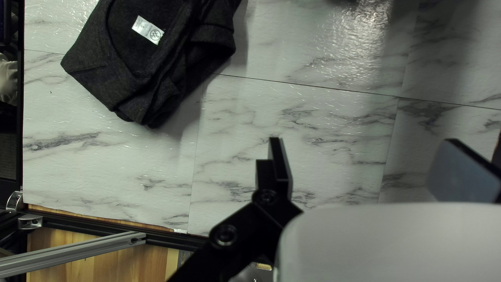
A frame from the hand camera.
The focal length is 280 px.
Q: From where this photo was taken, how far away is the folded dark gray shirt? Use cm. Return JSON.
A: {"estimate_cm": 36.8}
